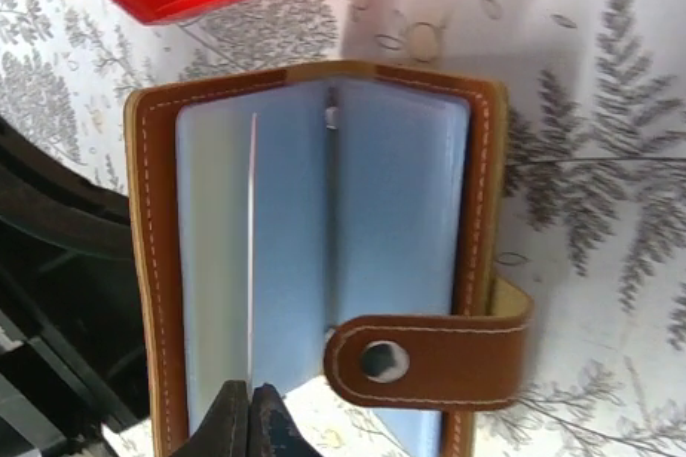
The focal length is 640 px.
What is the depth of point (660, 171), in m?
0.132
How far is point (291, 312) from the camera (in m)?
0.168
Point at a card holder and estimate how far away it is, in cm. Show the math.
Position in the image: (452, 318)
Opposite edges: (143, 302), (491, 266)
Span in pixels = sqrt((491 - 143)**2 + (302 - 266)**2) = 350 px
Real span ~ 8.4 cm
Depth = focal length * real span / span in pixels = 640 * 8.4 / 350 = 15.4 cm
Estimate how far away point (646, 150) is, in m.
0.133
